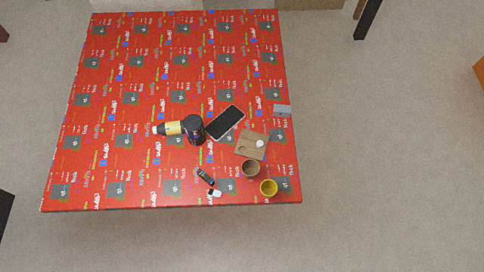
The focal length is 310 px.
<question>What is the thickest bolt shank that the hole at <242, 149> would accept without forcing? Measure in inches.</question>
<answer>1</answer>
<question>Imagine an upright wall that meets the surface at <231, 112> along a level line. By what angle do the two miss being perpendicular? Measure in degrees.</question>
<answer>0</answer>
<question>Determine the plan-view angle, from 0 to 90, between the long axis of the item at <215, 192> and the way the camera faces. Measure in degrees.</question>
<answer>72</answer>
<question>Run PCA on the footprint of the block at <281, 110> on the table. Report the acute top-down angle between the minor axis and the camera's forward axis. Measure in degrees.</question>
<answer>6</answer>
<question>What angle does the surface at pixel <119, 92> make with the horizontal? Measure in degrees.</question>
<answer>0</answer>
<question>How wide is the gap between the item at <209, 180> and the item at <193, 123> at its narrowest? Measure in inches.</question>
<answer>4</answer>
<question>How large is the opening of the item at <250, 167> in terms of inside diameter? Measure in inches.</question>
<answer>2</answer>
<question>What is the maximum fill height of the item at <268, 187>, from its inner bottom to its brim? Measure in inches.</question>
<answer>2</answer>
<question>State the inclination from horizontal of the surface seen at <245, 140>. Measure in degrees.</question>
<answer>0</answer>
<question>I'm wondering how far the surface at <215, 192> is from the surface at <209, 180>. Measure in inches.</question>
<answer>2</answer>
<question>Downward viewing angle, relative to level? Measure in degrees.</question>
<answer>62</answer>
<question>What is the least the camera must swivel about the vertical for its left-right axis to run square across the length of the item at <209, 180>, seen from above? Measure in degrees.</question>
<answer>50</answer>
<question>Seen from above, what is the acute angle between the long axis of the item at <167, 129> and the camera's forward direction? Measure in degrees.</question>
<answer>82</answer>
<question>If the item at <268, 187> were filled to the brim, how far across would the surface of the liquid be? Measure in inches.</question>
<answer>2</answer>
